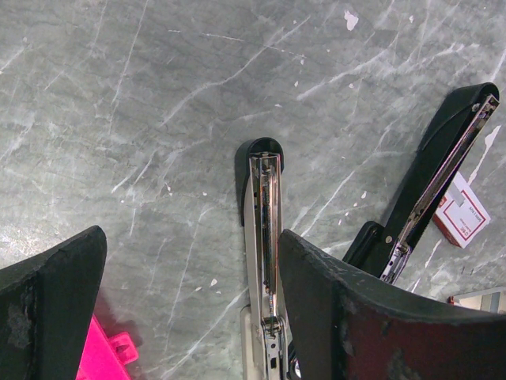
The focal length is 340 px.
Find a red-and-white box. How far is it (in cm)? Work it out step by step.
Position in the image: (462, 218)
Opposite edges: (440, 230), (475, 196)
Apparent span = sqrt((475 - 440)^2 + (230 - 196)^2) = 49 px
True span: about 4.2 cm
Distance = focal length * true span / apparent span = 340 * 4.2 / 49 = 29.1 cm
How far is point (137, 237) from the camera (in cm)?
24.6
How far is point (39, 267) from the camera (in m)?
0.10
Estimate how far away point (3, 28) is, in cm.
20.0
